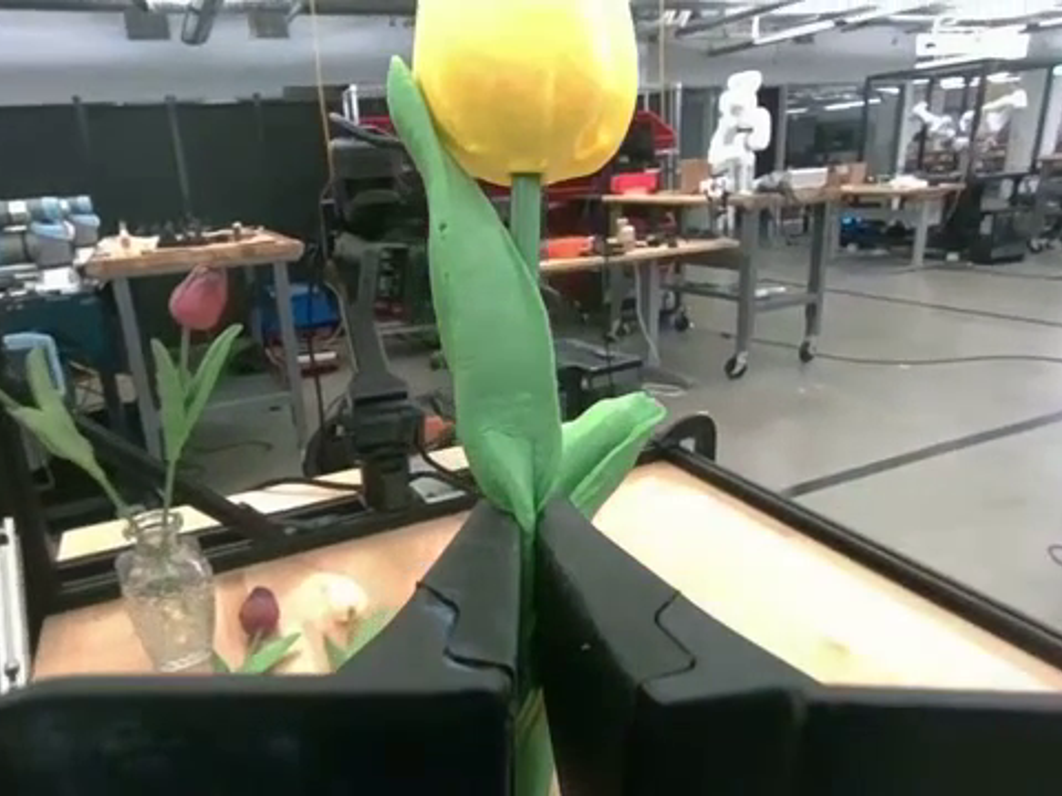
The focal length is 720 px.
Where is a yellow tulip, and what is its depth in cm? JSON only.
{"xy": [525, 78], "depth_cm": 10.0}
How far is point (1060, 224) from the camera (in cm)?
552.5
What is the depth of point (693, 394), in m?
3.673
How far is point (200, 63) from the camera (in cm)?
466.3
